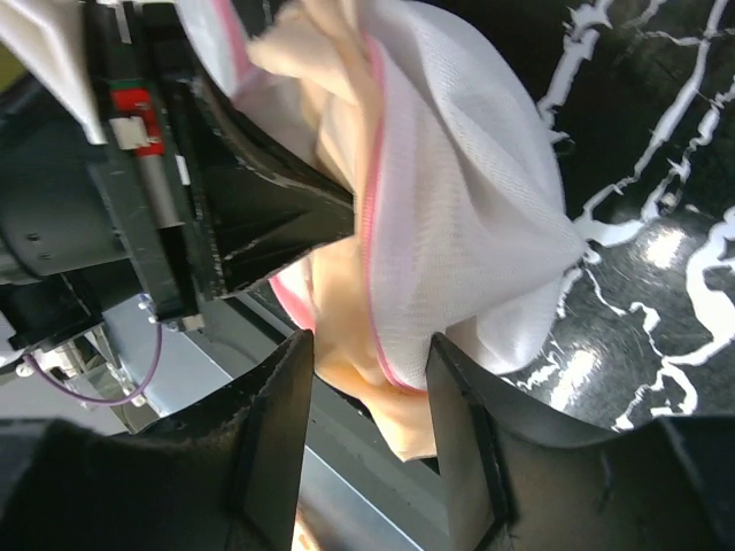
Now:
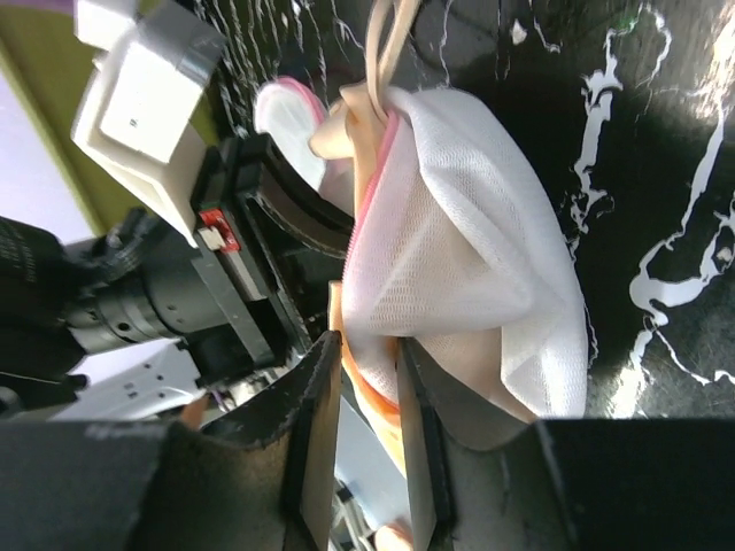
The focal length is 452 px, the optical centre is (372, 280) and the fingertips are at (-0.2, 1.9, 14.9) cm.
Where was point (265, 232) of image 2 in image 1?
[193, 136]
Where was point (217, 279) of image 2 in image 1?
[124, 194]
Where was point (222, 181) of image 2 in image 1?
[132, 55]
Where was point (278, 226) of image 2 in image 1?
[211, 130]
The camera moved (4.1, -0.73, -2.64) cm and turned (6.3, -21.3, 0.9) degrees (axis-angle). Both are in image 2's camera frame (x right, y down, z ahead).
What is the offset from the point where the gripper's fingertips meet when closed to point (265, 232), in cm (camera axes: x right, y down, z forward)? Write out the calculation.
In image 1: (193, 136)
Lens distortion: small
With the camera's turn undone = (193, 136) rotated by (-6.3, 21.3, -0.9) degrees = (370, 199)
Disparity in x = 370 − 265 = 105 px
Pixels from centre = 370 − 372 = -2 px
Depth = (focal length × move right − pixels from centre × move ahead) ÷ disparity = (452 × 4.1 − (-2) × (-2.64)) ÷ 105 = (1853.2 − 5.28) ÷ 105 = 1847.92 ÷ 105 = 17.6 cm
Right of the camera = (x − centre x) × depth ÷ focal length = (265 − 372) × 17.6 ÷ 452 = -4.2 cm
Down from the camera = (y − centre y) × depth ÷ focal length = (232 − 280) × 17.6 ÷ 452 = -1.9 cm
Offset = (right, down, depth) − fingertips = (-4.2, -1.9, 17.6) − (-0.2, 1.9, 14.9) = (-4.0, -3.8, 2.7) cm
Would the fingertips close on that exact spot? no
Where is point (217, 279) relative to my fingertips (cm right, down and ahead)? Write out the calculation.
In image 1: (124, 194)
Lens distortion: small
With the camera's turn undone = (124, 194) rotated by (-6.3, 21.3, -0.9) degrees = (314, 254)
Disparity in x = 314 − 217 = 97 px
Pixels from centre = 314 − 372 = -58 px
Depth = (focal length × move right − pixels from centre × move ahead) ÷ disparity = (452 × 4.1 − (-58) × (-2.64)) ÷ 97 = (1853.2 − 153.12) ÷ 97 = 1700.08 ÷ 97 = 17.5 cm
Right of the camera = (x − centre x) × depth ÷ focal length = (217 − 372) × 17.5 ÷ 452 = -6.0 cm
Down from the camera = (y − centre y) × depth ÷ focal length = (279 − 280) × 17.5 ÷ 452 = 0.0 cm
Offset = (right, down, depth) − fingertips = (-6.0, 0.0, 17.5) − (-0.2, 1.9, 14.9) = (-5.8, -1.9, 2.6) cm
Would the fingertips close on that exact spot? no
